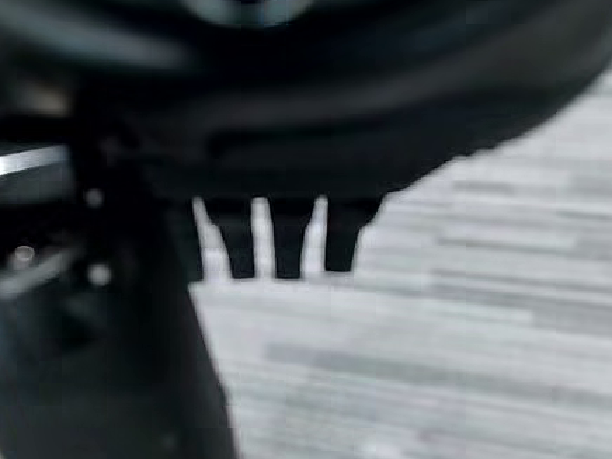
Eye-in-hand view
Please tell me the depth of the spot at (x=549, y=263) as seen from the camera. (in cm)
64.3 cm

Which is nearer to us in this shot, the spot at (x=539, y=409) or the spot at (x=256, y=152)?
the spot at (x=256, y=152)

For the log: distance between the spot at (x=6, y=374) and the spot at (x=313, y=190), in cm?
5.5 cm

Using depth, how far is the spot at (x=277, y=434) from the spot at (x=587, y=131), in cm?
68.5 cm

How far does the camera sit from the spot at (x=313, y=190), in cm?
7.4 cm

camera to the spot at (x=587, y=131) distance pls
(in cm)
73.3 cm

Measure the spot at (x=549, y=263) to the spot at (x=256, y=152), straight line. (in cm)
68.9 cm

